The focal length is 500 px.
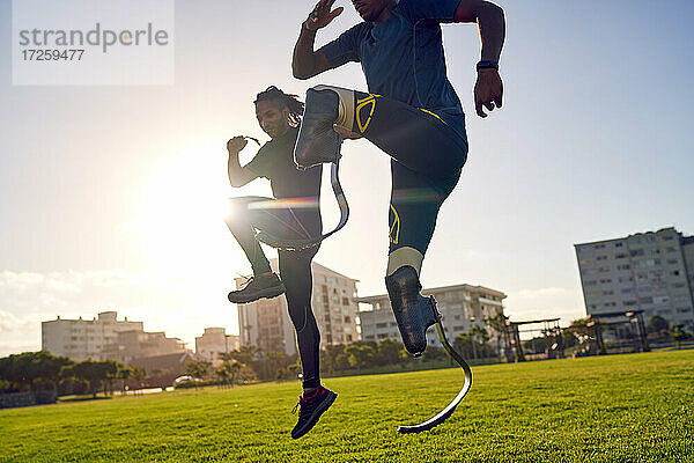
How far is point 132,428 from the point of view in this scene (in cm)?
1224

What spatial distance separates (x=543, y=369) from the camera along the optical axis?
82.8 feet

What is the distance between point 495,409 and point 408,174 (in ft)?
25.5

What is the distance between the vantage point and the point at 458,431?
23.0 ft

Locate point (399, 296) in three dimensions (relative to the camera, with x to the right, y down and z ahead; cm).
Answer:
(24, 30, 232)

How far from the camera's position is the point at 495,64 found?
226 cm

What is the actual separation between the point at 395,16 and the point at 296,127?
3.42 ft

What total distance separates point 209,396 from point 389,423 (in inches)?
969

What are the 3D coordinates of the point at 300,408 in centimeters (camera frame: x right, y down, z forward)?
(-30, 112, 320)

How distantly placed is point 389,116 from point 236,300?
1520mm

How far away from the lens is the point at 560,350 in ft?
179

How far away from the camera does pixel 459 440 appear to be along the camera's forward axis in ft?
20.8

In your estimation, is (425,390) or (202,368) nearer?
(425,390)

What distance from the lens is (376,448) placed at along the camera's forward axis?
636 centimetres

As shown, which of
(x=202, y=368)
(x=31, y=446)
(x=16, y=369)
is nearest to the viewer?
(x=31, y=446)

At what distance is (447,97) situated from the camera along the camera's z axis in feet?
8.25

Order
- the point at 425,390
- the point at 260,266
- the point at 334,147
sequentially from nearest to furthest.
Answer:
the point at 334,147, the point at 260,266, the point at 425,390

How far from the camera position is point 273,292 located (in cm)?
325

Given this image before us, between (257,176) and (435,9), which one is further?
(257,176)

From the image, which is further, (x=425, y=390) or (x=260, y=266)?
(x=425, y=390)

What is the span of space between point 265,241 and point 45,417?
25.8 meters

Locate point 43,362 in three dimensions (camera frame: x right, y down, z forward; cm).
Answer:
(-4024, 1740, 6656)

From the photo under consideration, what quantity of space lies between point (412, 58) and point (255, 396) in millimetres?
23079
